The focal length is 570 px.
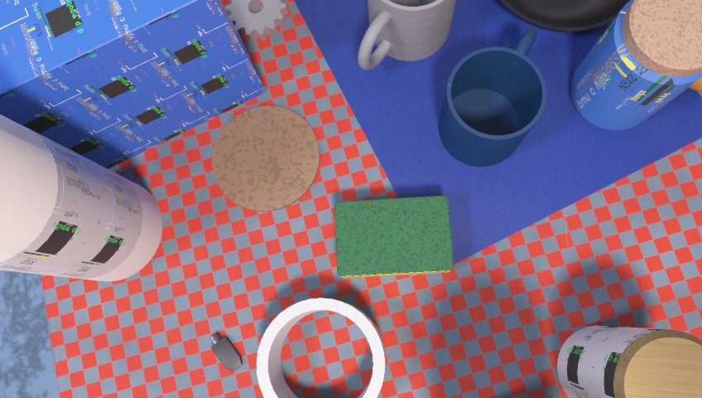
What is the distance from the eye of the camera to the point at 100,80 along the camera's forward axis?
37.5 cm

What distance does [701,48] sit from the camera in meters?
0.36

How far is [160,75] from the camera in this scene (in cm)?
40.1

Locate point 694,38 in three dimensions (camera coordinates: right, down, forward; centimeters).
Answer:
(21.7, -10.1, 35.7)

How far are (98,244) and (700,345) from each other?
1.253 feet

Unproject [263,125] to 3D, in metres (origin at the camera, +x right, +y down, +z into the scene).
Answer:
(-0.076, -0.063, 0.490)

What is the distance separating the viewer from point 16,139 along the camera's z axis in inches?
11.90

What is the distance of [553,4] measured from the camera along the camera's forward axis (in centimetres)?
49.2

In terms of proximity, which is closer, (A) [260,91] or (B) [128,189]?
(B) [128,189]

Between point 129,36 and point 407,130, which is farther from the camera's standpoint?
point 407,130

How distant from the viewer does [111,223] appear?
0.40 metres

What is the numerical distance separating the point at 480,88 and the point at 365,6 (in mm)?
128

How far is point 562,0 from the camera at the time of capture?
0.49m

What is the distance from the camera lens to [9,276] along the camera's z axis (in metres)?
1.19

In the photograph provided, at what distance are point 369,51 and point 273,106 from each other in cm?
10.6

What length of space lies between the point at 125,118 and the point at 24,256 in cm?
13.9

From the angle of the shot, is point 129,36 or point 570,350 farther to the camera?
point 570,350
